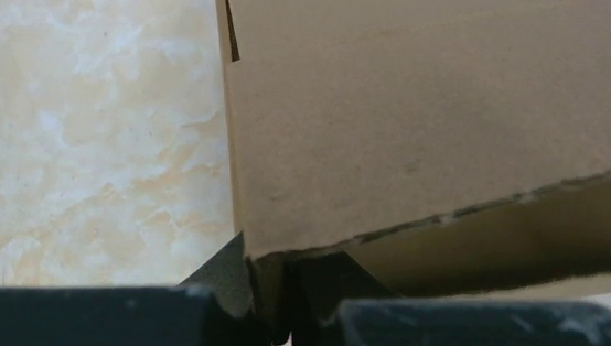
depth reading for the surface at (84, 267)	27 centimetres
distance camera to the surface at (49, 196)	27 centimetres
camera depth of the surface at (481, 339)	3 centimetres
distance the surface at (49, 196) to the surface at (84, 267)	5 centimetres
